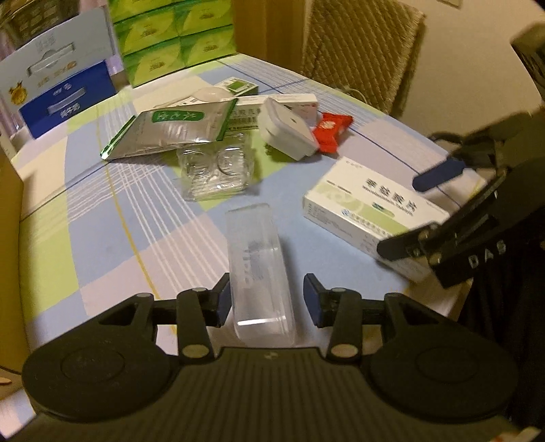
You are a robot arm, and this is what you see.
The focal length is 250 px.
> How far is the point at column 340, row 124 from me, looking through this camera, in cm?
Around 27.9cm
> From where this photo was taken, how far away is the point at column 307, row 171, in cm?
Around 26.3cm
> How much more depth does the point at column 110, row 142 have than the point at column 335, row 185, in cm?
Around 7.7cm
> Is the point at column 140, row 117 out past 40cm from the camera? Reply YES or NO.
NO
> I want to know how far the point at column 263, row 12 is from the camera. In cm, please.
Around 68.8cm
> If you measured straight from the point at column 140, row 117 to the point at column 340, row 124 with a ruler, what would you get, in cm?
Around 24.0cm
> Please determine how far apart the point at column 263, row 12 and the point at column 307, row 171 are. In cm, please.
Around 80.3cm
> camera to the point at column 107, row 319 distance pls
In cm, please.
Around 7.0cm
